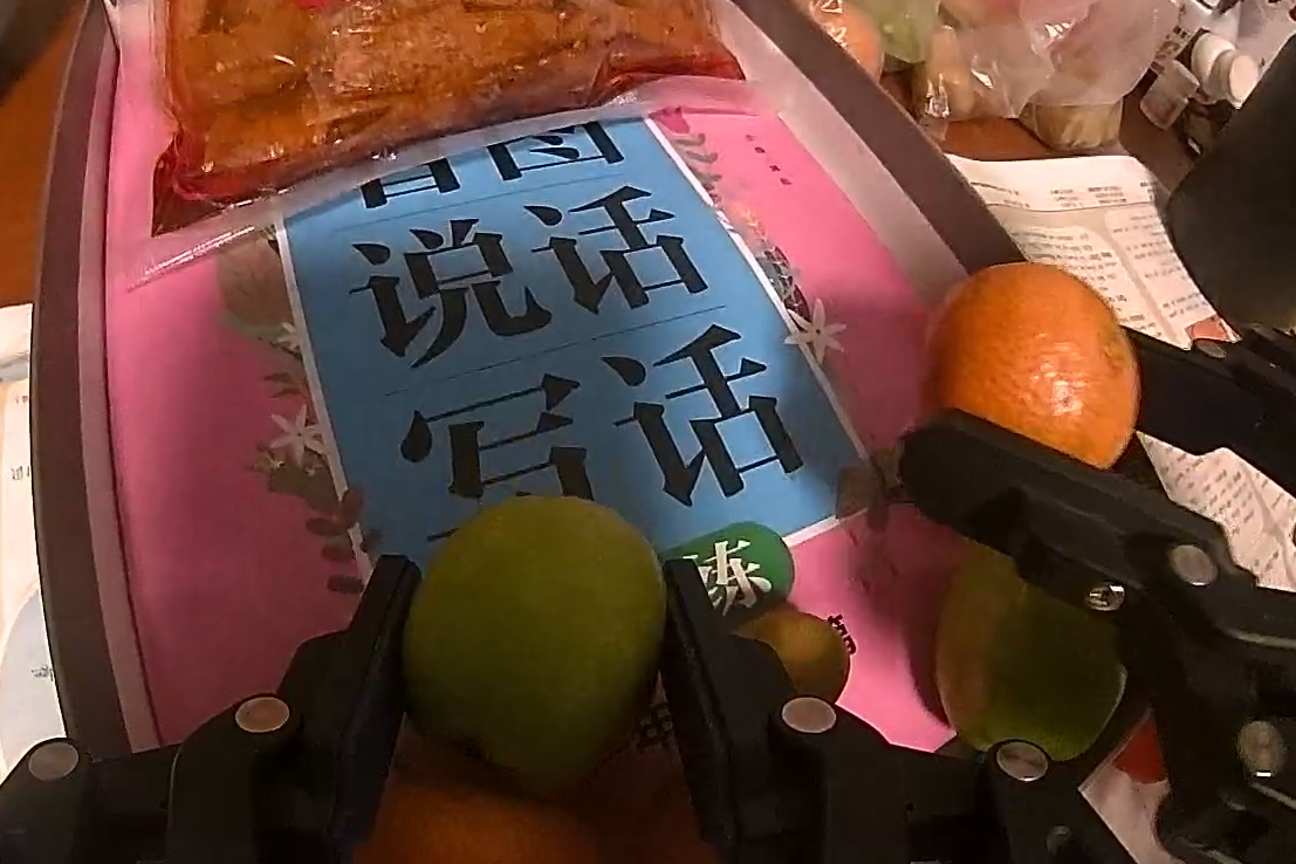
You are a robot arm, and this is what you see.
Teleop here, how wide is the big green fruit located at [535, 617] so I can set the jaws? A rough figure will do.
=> Probably around 36 mm.
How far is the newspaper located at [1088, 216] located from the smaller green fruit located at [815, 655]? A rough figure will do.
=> Roughly 266 mm in a straight line.
